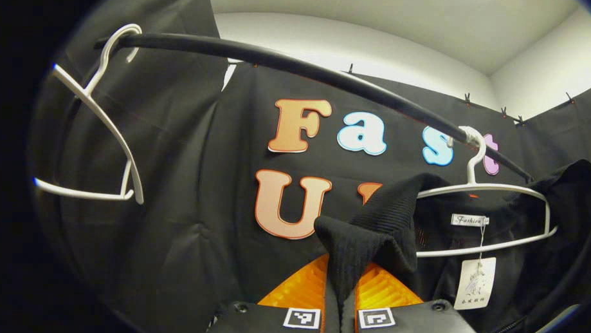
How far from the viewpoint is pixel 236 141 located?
36.56 inches

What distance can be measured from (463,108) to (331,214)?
3.170 feet

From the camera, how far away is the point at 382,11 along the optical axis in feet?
4.192

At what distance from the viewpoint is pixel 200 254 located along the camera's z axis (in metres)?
0.787

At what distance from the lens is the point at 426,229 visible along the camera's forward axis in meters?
0.202

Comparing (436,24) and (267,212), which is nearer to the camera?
(267,212)

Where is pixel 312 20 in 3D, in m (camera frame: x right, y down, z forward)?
(0.062, -1.407, 1.353)

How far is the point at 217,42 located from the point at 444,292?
0.381 m

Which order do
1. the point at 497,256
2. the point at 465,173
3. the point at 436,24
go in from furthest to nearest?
the point at 436,24 > the point at 465,173 > the point at 497,256

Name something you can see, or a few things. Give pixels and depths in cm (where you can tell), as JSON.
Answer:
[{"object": "black rail", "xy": [316, 75], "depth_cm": 15.3}, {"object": "white paper tag", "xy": [474, 283], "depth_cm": 13.9}, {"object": "black garment", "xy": [512, 257]}, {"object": "empty white hanger", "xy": [100, 136]}]

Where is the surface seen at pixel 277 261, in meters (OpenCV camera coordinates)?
(-0.095, 0.451, 0.784)

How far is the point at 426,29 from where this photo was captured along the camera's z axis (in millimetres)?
1295

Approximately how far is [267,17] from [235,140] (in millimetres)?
1414

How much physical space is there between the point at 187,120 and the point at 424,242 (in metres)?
0.925

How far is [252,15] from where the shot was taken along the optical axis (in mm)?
1402

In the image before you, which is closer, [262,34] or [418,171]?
[418,171]

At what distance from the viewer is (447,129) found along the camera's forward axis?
7.48 inches

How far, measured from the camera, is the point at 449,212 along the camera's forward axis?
7.61 inches
